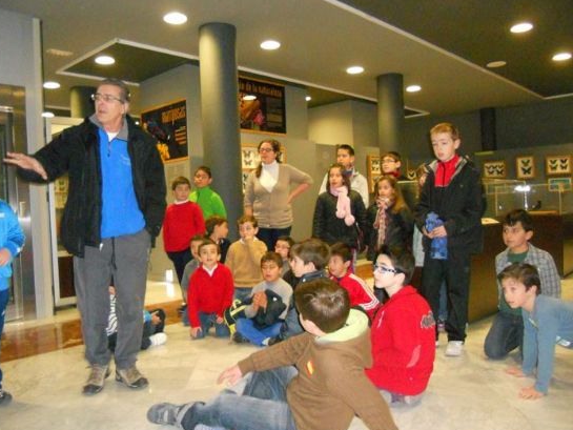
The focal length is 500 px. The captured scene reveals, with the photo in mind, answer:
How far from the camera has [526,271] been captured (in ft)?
8.41

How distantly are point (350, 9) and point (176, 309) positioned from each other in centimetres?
345

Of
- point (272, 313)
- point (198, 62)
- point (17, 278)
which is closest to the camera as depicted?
point (272, 313)

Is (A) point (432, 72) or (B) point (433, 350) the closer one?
(B) point (433, 350)

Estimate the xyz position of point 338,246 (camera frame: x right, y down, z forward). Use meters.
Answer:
(0.35, 0.21, 3.39)

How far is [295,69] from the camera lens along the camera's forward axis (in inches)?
283

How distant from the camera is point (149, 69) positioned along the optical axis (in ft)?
22.4

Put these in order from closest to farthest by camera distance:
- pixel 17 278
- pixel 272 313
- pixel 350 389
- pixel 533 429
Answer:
pixel 350 389
pixel 533 429
pixel 272 313
pixel 17 278

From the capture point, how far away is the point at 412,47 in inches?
249

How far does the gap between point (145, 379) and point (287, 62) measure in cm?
508

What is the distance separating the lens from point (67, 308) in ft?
17.3

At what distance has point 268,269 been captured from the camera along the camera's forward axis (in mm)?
3580

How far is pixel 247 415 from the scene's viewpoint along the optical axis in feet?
6.08

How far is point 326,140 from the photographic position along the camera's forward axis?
10063 millimetres

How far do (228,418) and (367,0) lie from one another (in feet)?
13.9

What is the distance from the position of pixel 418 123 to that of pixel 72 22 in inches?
352

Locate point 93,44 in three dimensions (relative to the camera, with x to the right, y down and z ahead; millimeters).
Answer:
(-2227, -1961, 5718)

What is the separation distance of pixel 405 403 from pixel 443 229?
1.10 m

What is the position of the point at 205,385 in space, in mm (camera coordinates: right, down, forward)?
(-438, 922, 2705)

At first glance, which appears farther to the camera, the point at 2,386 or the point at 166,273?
the point at 166,273

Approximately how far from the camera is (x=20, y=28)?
4.71 m

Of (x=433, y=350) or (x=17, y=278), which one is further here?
(x=17, y=278)

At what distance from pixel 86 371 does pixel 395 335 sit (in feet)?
6.23
